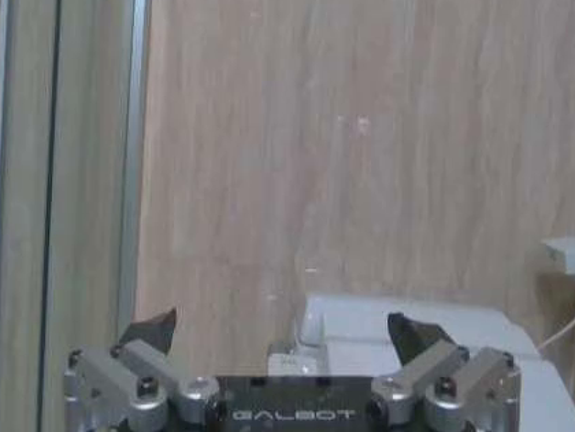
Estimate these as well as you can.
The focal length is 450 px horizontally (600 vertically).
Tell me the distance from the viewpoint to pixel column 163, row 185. 96.6 centimetres
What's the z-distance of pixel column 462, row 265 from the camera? 103.4 centimetres
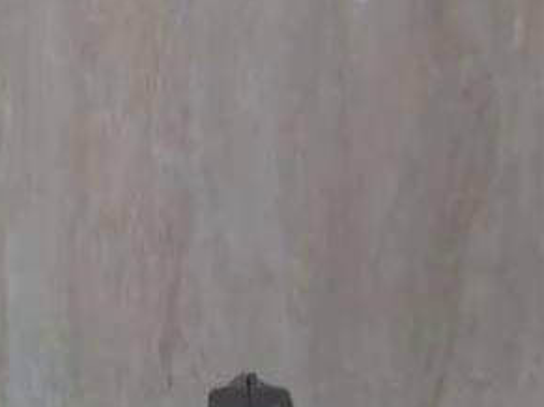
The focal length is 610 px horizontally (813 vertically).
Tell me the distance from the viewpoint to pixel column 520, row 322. 39.8 centimetres
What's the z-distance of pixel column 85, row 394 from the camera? 34.8 centimetres
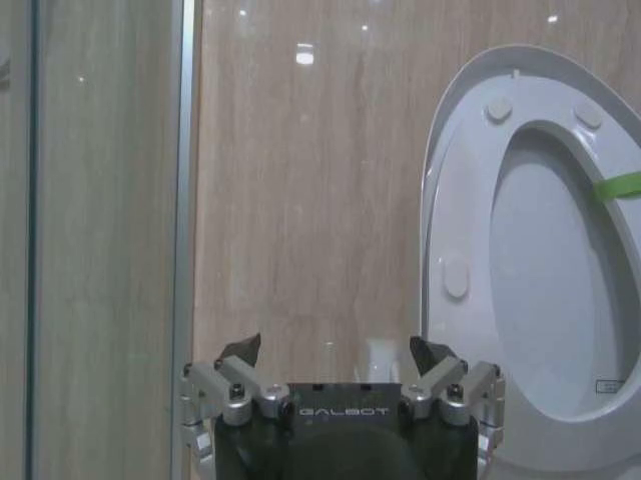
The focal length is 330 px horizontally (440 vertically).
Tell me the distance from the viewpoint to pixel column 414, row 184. 73.7 centimetres
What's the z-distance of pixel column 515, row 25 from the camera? 74.3 centimetres
